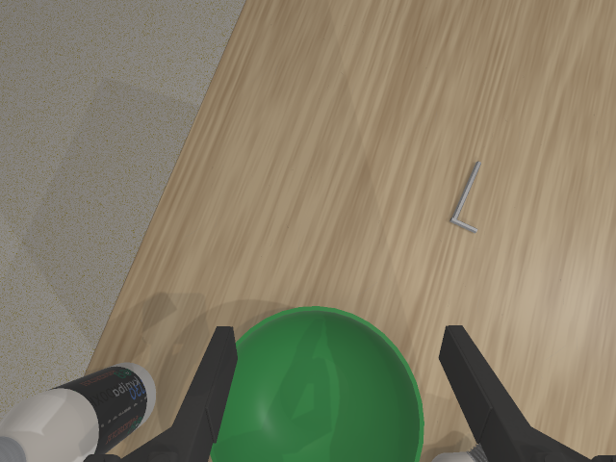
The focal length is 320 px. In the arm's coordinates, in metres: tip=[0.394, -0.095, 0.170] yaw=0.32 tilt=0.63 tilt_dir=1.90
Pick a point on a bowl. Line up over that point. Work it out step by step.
Bowl: at (320, 394)
Spot straight below the gripper: (326, 314)
Gap right in the image ≈ -0.005 m
Gap up in the image ≈ -0.067 m
Image right, in the arm's axes = (cos(yaw), sin(yaw)) = (cos(0.32), sin(0.32)) = (0.949, 0.315)
Image up, in the arm's axes = (-sin(yaw), cos(yaw)) = (-0.315, 0.949)
Move = gap right * image right + gap up * image up = -0.005 * (0.949, 0.315) + (-0.067) * (-0.315, 0.949) = (0.016, -0.065) m
New position = tip + move = (0.394, -0.095) + (0.016, -0.065) = (0.410, -0.160) m
Length of the move = sqrt(0.016^2 + (-0.065)^2) = 0.067 m
Lined up before the move (within 0.02 m)? 0.067 >= 0.02, so no
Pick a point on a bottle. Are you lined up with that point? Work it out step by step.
Bottle: at (78, 417)
Spot straight below the gripper: (326, 314)
Gap right in the image ≈ -0.149 m
Gap up in the image ≈ -0.055 m
Image right, in the arm's axes = (cos(yaw), sin(yaw)) = (cos(0.32), sin(0.32)) = (0.949, 0.315)
Image up, in the arm's axes = (-sin(yaw), cos(yaw)) = (-0.315, 0.949)
Move = gap right * image right + gap up * image up = -0.149 * (0.949, 0.315) + (-0.055) * (-0.315, 0.949) = (-0.124, -0.099) m
New position = tip + move = (0.394, -0.095) + (-0.124, -0.099) = (0.270, -0.194) m
Length of the move = sqrt((-0.124)^2 + (-0.099)^2) = 0.159 m
Lined up (within 0.02 m)? 0.159 >= 0.02, so no
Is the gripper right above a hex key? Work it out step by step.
Hex key: at (463, 199)
Spot straight below the gripper: (326, 314)
Gap right in the image ≈ 0.127 m
Gap up in the image ≈ 0.098 m
Image right, in the arm's axes = (cos(yaw), sin(yaw)) = (cos(0.32), sin(0.32)) = (0.949, 0.315)
Image up, in the arm's axes = (-sin(yaw), cos(yaw)) = (-0.315, 0.949)
Move = gap right * image right + gap up * image up = 0.127 * (0.949, 0.315) + 0.098 * (-0.315, 0.949) = (0.090, 0.133) m
New position = tip + move = (0.394, -0.095) + (0.090, 0.133) = (0.484, 0.038) m
Length of the move = sqrt(0.090^2 + 0.133^2) = 0.161 m
Lined up (within 0.02 m)? 0.161 >= 0.02, so no
